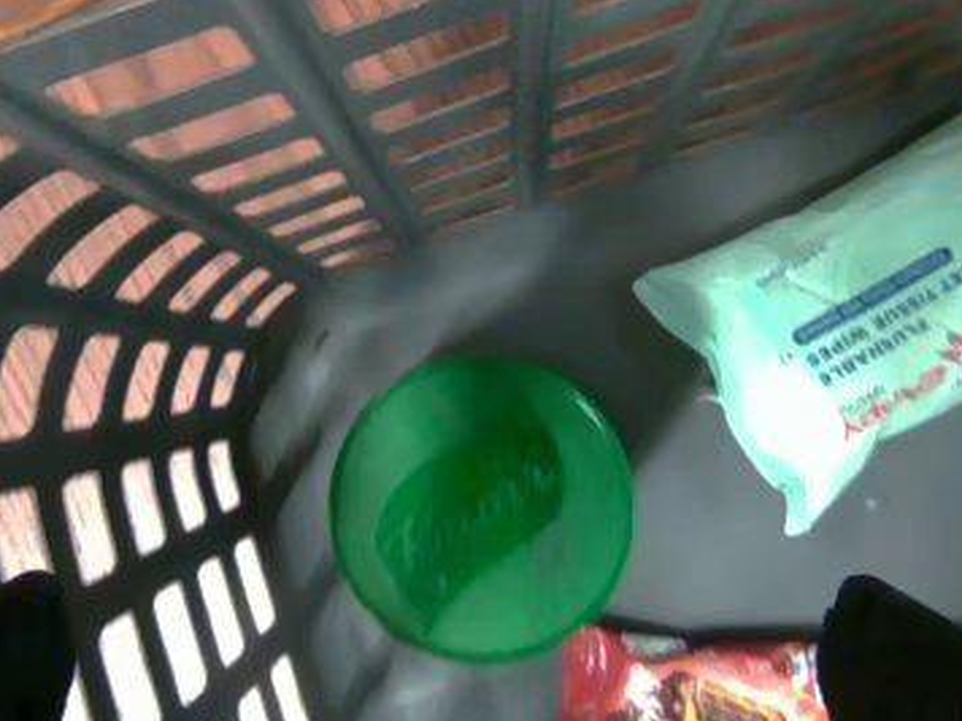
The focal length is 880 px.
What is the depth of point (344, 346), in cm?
26.7
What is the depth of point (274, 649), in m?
0.24
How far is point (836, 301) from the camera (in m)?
0.24
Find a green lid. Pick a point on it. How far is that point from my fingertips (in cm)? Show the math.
Where the fingertips would meet: pixel (429, 624), depth: about 9.5 cm
Green lid: pixel (482, 465), depth: about 18.4 cm
Ahead = object depth - fingertip depth = 18.4 - 9.5 = 8.9 cm
Right of the fingertips: about 1.0 cm
Down from the fingertips: about -0.2 cm
Distance = sqrt(ahead^2 + right^2 + down^2) = sqrt(8.9^2 + 1.0^2 + (-0.2)^2) = 9.0 cm
